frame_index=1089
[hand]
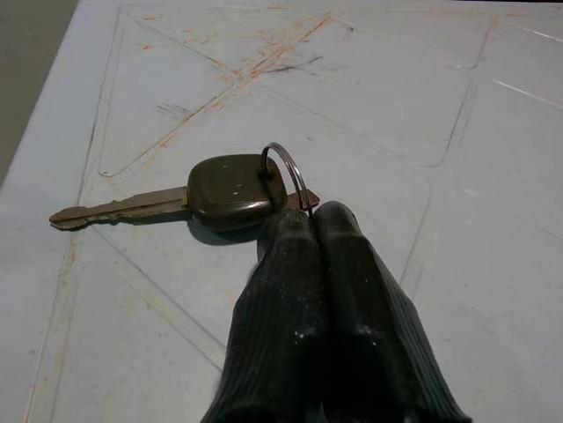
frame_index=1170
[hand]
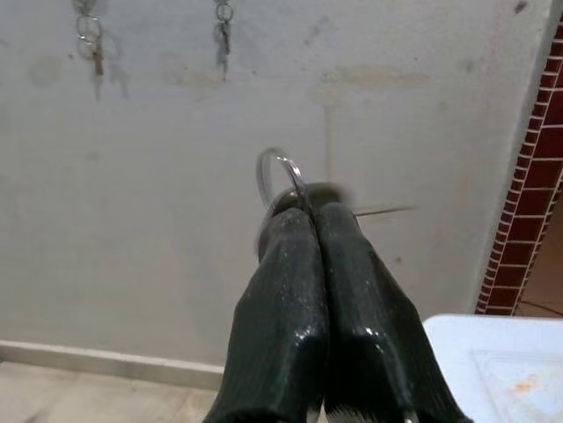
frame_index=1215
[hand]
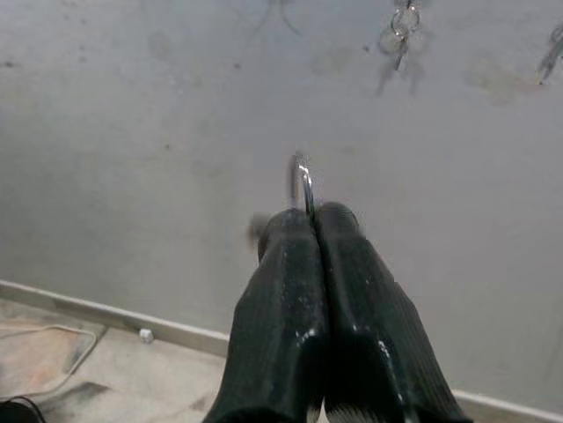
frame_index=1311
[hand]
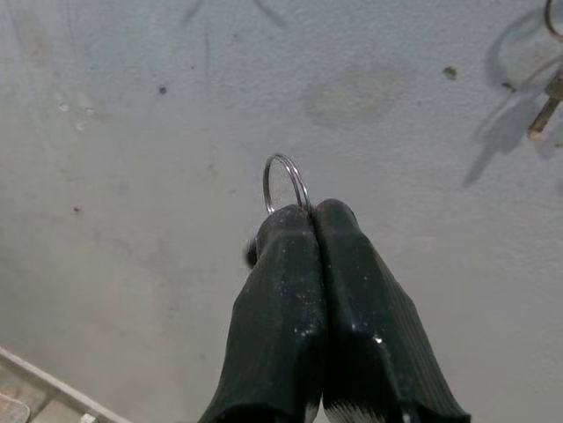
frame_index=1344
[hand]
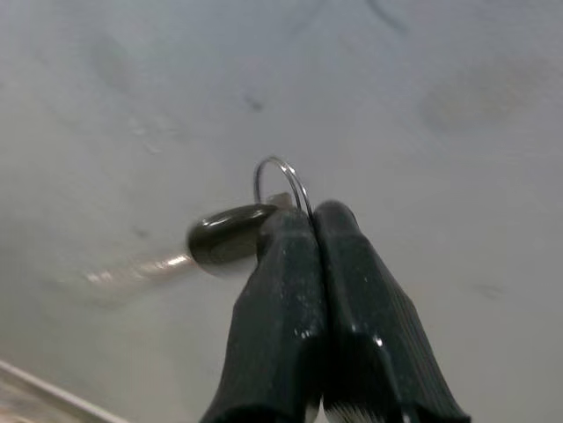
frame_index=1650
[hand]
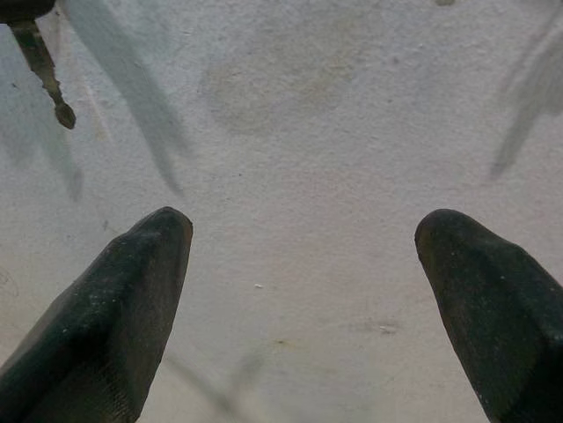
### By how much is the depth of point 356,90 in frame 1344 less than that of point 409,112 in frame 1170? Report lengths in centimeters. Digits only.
27.1

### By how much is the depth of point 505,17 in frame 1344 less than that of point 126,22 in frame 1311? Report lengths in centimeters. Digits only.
8.3

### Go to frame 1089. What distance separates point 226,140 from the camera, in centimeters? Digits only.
15.5

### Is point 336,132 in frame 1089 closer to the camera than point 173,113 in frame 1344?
yes

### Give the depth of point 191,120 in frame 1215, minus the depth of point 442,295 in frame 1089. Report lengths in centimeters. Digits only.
65.8

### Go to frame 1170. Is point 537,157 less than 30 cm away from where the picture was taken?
no

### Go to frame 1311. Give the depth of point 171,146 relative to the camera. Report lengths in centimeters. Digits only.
35.6

